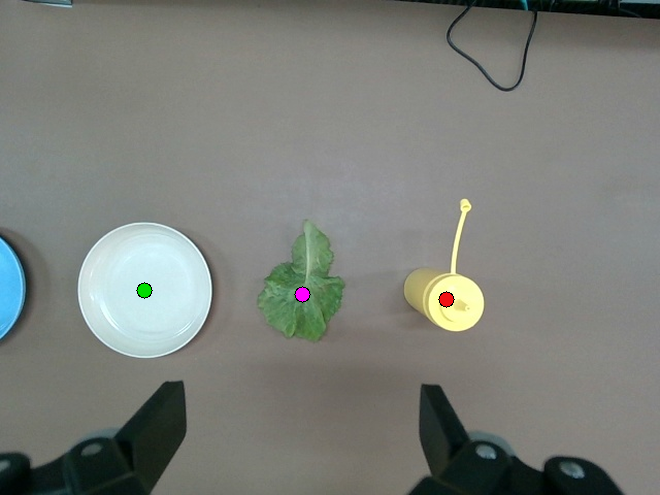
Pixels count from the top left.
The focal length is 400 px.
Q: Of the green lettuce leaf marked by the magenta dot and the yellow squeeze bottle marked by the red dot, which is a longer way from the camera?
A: The green lettuce leaf
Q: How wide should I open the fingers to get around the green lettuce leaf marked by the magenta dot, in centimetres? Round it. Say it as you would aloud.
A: Eleven centimetres
